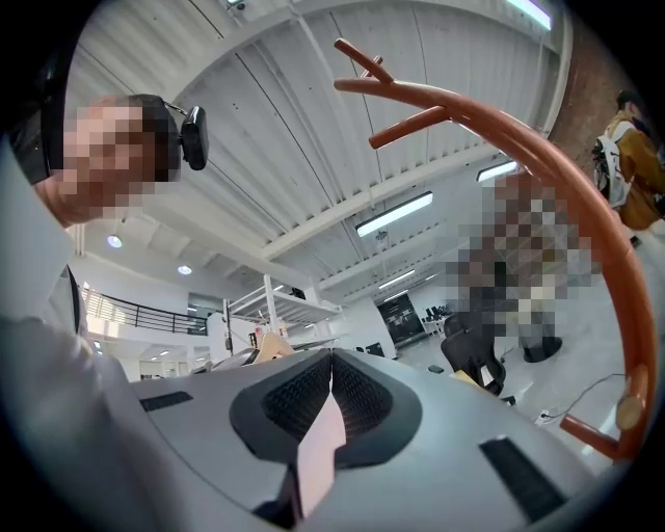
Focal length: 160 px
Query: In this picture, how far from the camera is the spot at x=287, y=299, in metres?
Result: The depth is 1.468 metres.
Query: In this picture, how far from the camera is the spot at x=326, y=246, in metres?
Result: The depth is 2.744 metres.
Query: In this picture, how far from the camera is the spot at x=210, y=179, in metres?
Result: The depth is 1.173 metres.
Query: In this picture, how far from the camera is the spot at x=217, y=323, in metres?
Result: The depth is 5.553 metres.
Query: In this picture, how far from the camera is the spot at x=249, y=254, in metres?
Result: The depth is 1.937 metres.
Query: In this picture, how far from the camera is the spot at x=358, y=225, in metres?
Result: The depth is 2.047 metres.
